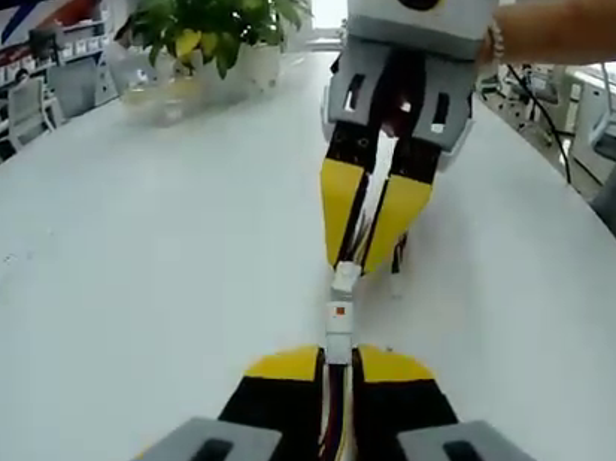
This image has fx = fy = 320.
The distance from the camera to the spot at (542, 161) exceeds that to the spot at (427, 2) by 21.2cm.
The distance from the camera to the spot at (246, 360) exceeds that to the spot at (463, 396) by 3.1cm.
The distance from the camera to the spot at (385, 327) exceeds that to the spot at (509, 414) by 5.6cm.
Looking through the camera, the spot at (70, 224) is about 27.3cm away.
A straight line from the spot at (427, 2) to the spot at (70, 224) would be 37.1cm long.
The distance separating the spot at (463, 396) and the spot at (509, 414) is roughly 2.7cm.
